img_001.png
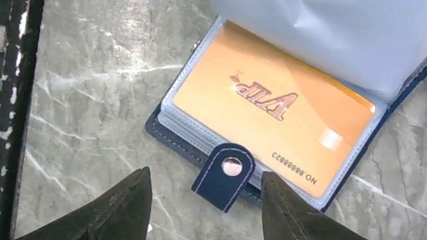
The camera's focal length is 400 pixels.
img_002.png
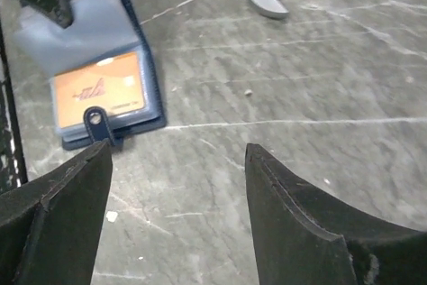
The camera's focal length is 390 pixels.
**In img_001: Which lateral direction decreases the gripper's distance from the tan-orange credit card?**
Right.

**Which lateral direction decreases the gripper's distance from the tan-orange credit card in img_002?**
Left.

